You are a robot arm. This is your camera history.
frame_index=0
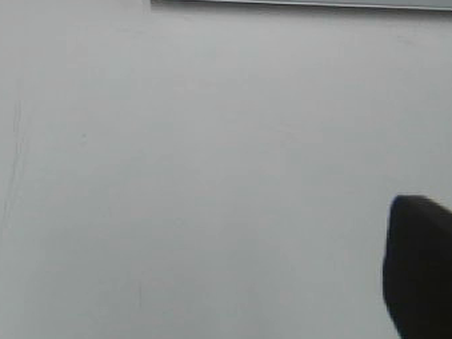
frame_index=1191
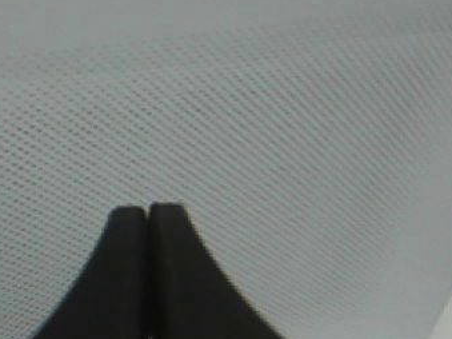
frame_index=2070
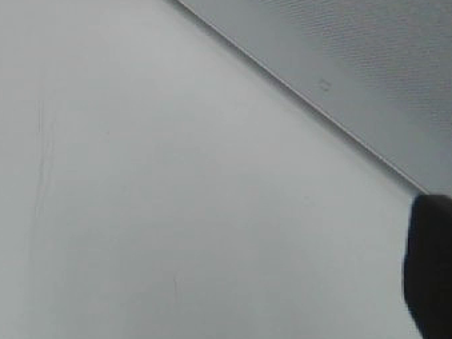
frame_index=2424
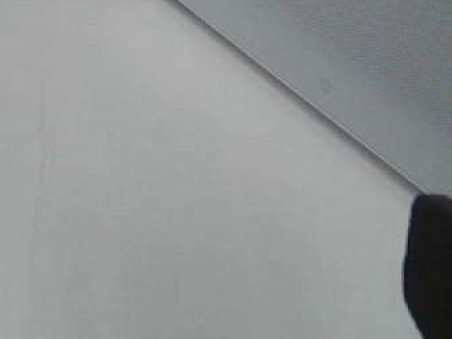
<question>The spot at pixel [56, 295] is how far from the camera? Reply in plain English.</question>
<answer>37.5 centimeters, roughly.</answer>
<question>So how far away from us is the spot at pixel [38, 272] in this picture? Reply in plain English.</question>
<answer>38.1 centimeters, roughly.</answer>
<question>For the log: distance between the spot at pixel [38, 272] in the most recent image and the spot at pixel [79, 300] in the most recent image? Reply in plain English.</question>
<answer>Somewhere around 3.0 centimeters.</answer>
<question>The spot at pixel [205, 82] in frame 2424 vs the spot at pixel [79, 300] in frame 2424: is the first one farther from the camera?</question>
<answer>yes</answer>
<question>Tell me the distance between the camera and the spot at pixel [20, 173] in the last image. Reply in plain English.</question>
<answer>The depth is 41.7 centimeters.</answer>
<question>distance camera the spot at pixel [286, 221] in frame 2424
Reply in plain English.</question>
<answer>That's 41.6 centimeters.</answer>
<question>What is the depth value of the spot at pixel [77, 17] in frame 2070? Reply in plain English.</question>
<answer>50.1 centimeters.</answer>
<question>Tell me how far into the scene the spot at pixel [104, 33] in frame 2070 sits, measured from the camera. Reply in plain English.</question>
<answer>I'd say 49.3 centimeters.</answer>
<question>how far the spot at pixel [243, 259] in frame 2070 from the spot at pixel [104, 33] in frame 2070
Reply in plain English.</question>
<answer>About 20.9 centimeters.</answer>
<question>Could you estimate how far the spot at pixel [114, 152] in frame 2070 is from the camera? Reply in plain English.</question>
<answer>I'd estimate 43.3 centimeters.</answer>
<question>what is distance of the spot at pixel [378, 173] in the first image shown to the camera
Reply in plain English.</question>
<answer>Approximately 45.9 centimeters.</answer>
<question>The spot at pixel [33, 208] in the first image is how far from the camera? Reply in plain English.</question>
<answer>Roughly 40.4 centimeters.</answer>
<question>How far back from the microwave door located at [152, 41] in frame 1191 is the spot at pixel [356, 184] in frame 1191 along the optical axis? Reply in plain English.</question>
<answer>Around 7.4 centimeters deeper.</answer>
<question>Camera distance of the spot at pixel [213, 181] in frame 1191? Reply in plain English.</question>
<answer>About 19.3 centimeters.</answer>
